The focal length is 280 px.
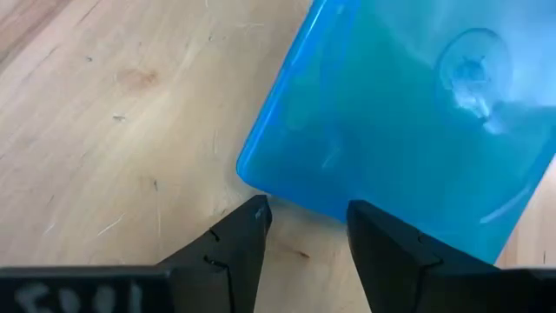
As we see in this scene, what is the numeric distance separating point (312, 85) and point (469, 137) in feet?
0.213

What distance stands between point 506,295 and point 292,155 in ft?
0.234

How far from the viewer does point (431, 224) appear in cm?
11.3

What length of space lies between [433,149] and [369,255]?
0.170ft

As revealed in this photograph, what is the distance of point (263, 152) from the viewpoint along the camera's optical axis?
0.101 m

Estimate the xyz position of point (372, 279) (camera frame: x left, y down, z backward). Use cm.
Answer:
(-2.7, 3.5, -8.1)

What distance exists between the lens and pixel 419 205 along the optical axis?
11.1 cm

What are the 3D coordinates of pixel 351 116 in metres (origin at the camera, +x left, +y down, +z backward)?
(-0.026, -0.016, -0.102)

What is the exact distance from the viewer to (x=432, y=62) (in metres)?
0.101

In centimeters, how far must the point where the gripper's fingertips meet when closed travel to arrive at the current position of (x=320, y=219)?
0.9

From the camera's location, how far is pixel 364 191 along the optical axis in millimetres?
108

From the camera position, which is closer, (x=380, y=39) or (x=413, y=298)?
(x=413, y=298)

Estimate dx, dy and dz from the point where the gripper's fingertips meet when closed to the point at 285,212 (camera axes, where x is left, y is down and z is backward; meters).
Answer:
(0.008, 0.002, 0.000)

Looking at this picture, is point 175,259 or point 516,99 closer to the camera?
point 175,259

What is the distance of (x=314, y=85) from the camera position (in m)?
0.099

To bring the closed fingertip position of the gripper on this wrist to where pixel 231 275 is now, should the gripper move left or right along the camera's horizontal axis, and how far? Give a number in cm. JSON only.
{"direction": "left", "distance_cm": 2.1}

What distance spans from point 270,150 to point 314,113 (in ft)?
0.067

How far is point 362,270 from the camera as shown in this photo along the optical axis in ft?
0.289

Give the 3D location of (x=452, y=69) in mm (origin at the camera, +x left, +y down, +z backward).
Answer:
(-63, -33, -102)

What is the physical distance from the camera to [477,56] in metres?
0.104

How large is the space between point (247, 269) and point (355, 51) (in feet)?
0.258

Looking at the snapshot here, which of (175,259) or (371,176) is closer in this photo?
(175,259)

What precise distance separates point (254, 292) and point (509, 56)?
12.6 centimetres

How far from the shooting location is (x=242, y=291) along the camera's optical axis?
70mm
